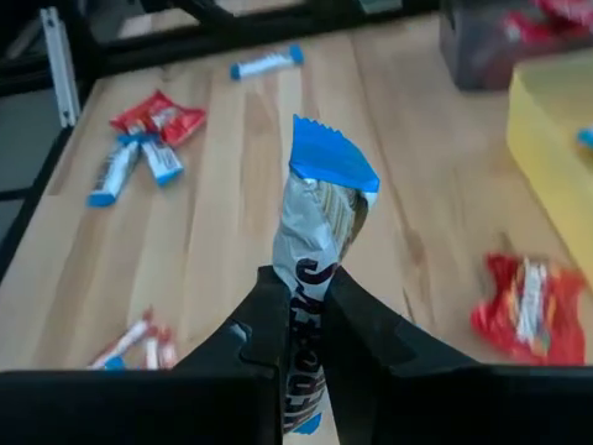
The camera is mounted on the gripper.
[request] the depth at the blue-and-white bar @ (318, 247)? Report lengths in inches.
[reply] 3.6 inches
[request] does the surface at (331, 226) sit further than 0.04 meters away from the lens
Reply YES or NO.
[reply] YES
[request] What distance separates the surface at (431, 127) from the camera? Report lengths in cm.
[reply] 40.7 centimeters
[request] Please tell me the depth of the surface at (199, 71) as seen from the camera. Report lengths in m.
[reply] 0.547 meters
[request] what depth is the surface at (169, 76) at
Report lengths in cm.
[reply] 55.2 centimeters
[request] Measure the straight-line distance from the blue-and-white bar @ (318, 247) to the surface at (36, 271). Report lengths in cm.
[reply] 37.4 centimeters
